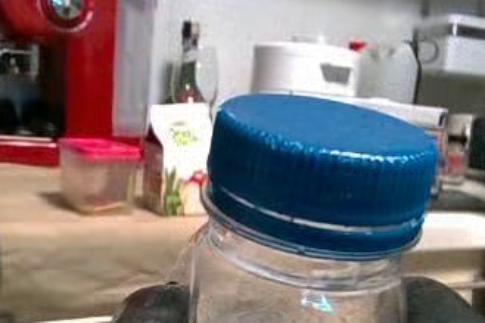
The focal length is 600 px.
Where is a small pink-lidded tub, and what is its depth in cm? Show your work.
Position in the image: (99, 174)
Endpoints: (61, 174), (136, 174)
Apparent span = 136 - 61 = 75 px
Actual span ≈ 7.3 cm
Depth = focal length × actual span / apparent span = 600 × 7.3 / 75 = 58.4 cm
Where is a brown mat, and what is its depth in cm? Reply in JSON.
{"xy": [58, 247], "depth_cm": 53.1}
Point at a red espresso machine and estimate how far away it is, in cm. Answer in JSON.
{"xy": [52, 56], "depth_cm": 83.9}
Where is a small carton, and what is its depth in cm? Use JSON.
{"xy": [179, 158], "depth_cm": 61.7}
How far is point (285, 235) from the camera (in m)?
0.073
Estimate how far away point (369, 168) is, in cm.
6.9
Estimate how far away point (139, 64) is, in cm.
87.6
